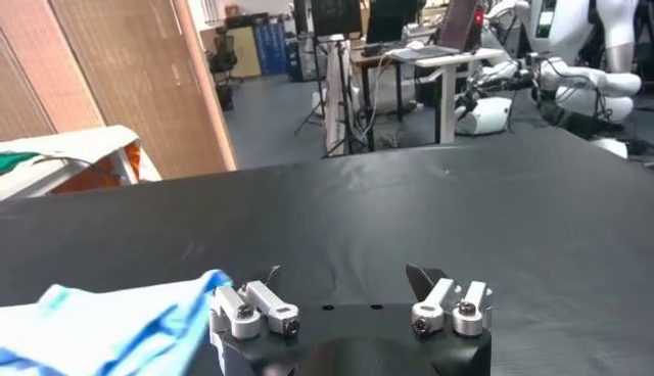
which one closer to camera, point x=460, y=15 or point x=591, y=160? Point x=591, y=160.
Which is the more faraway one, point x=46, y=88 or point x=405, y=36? Point x=405, y=36.
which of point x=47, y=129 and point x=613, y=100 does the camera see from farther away Point x=47, y=129.
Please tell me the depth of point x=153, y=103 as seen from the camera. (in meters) ~1.78 meters.
